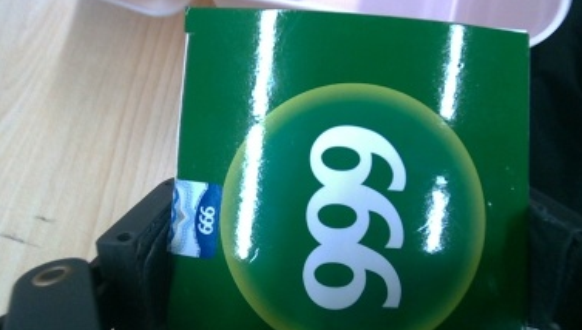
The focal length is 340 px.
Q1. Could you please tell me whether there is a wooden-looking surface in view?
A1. Yes, there is.

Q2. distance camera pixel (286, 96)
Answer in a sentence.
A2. The depth of pixel (286, 96) is 7.4 cm.

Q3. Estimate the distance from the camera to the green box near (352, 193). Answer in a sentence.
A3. The distance between the camera and the green box near (352, 193) comes out to 7.1 cm.

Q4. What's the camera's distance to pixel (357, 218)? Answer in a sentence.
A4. Pixel (357, 218) appears at a camera distance of 7.1 cm.

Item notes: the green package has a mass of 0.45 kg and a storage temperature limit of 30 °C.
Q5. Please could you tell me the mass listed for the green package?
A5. 0.45 kg

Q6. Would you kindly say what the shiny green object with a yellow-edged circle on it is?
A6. It is a box with 999 printed on it, which reads as 666 the other way up.

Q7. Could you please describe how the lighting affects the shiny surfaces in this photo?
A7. Bright light is reflecting off them, leaving white streaks of glare.

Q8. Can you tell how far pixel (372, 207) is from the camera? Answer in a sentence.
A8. Pixel (372, 207) appears at a camera distance of 7.1 cm.

